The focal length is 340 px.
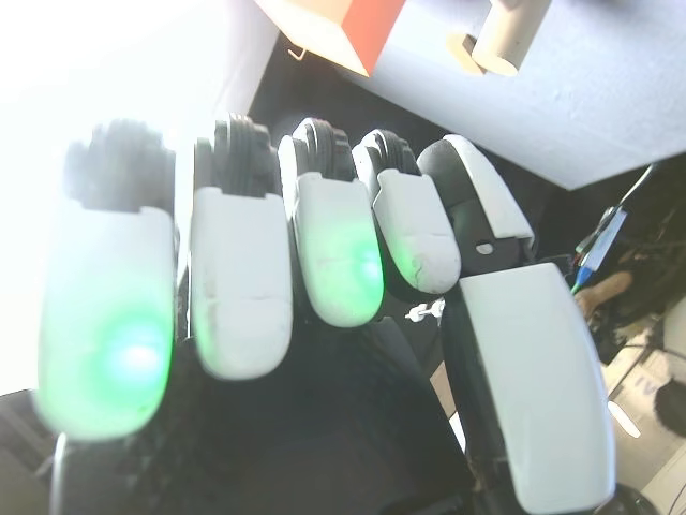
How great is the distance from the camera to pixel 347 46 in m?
0.294
